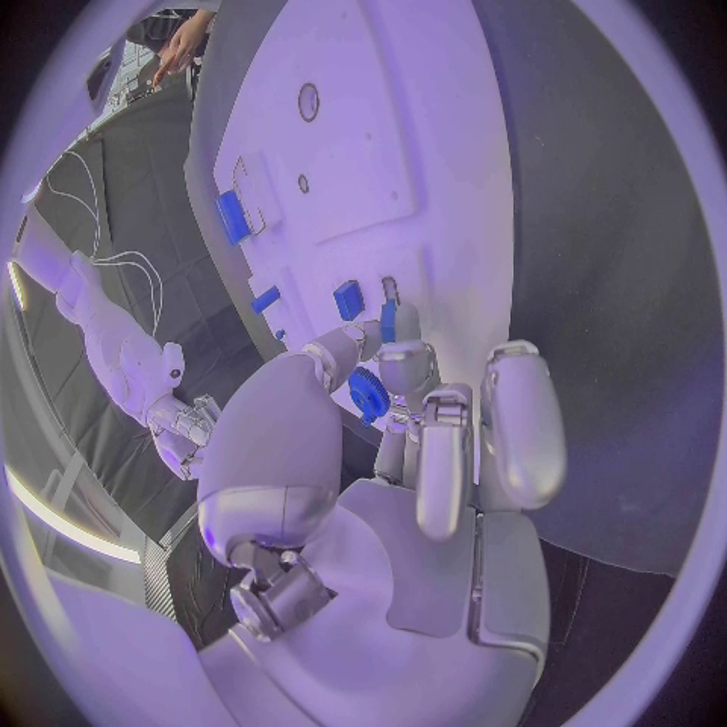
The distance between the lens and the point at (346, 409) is 14.1 in.
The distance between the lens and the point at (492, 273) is 3.6 in.
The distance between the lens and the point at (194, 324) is 32.4 in.
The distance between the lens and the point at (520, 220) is 2.8 in.
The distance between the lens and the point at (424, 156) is 3.1 in.
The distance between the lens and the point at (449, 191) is 3.3 in.
